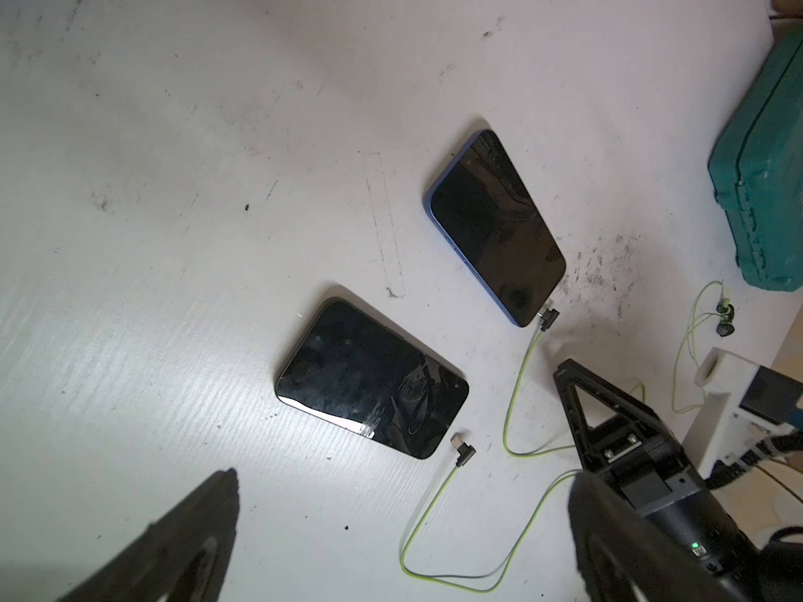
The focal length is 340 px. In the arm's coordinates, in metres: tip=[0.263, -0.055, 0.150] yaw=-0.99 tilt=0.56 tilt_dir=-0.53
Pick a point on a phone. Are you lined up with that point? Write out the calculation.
Phone: pixel (480, 205)
Going straight down, the gripper lands at: (299, 342)
Offset right in the picture ≈ 0.131 m
Offset up in the picture ≈ 0.077 m
Picture right, in the arm's axes = (cos(yaw), sin(yaw)) = (cos(-0.99), sin(-0.99)) = (0.549, -0.836)
Picture up, in the arm's axes = (-sin(yaw), cos(yaw)) = (0.836, 0.549)
Move = offset right × picture right + offset up × picture up = 0.131 × (0.549, -0.836) + 0.077 × (0.836, 0.549) = (0.136, -0.067) m
Goal = tip + move = (0.263, -0.055) + (0.136, -0.067) = (0.399, -0.122) m
Length of the move = √(0.136² + (-0.067)²) = 0.152 m
Lined up (within 0.02 m)? 0.152 ≥ 0.02, so no
